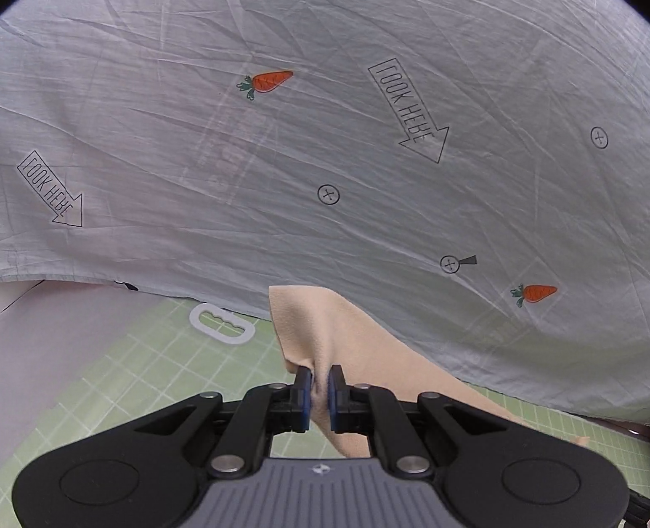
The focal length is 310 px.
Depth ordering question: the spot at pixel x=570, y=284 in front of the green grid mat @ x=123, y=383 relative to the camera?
No
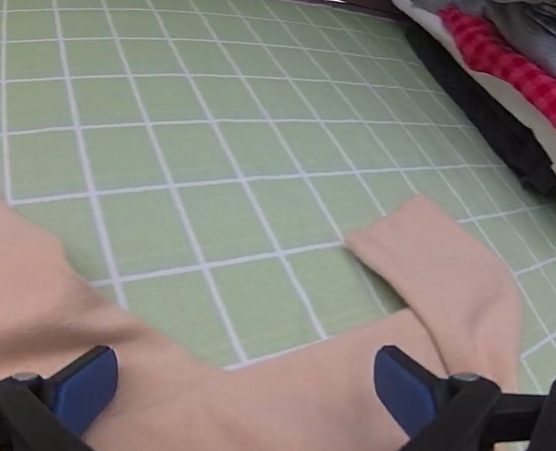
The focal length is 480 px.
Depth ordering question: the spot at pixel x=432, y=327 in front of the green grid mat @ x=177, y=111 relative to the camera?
Yes
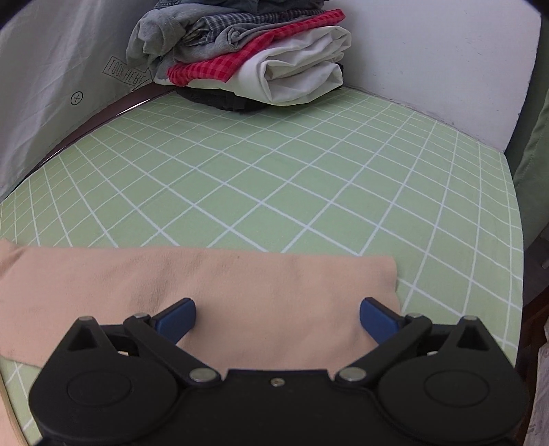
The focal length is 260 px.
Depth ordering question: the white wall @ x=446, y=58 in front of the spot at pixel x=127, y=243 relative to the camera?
No
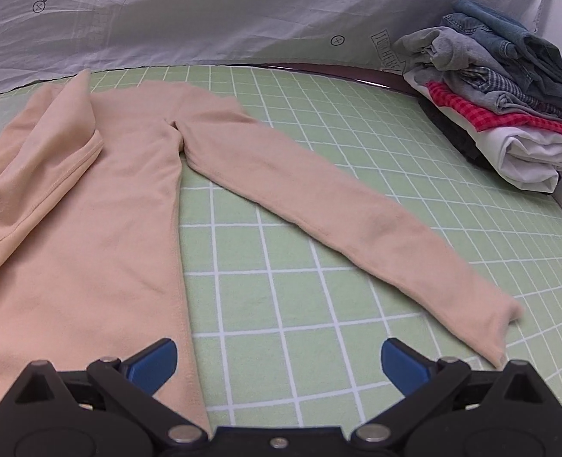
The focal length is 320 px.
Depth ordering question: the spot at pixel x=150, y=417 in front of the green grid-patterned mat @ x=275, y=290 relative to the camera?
Yes
